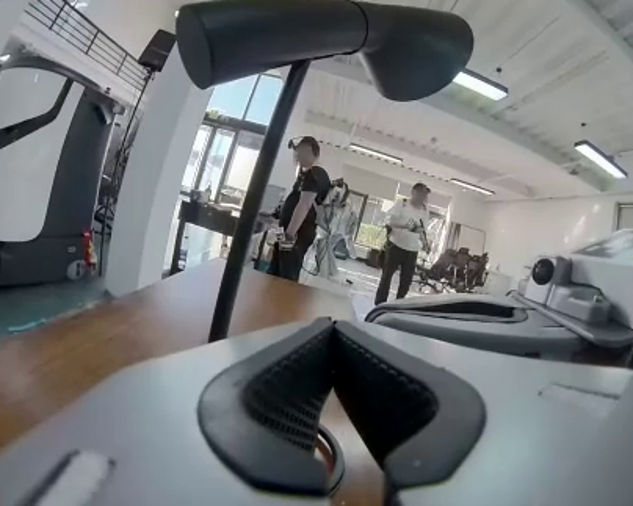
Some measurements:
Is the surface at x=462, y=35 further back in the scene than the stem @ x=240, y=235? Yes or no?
yes
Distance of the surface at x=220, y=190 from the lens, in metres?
6.461
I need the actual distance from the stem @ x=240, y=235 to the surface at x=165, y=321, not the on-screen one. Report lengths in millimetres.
492
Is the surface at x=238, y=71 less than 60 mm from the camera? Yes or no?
no
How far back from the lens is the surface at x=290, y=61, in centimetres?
12.1
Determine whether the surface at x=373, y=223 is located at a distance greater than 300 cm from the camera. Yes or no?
yes
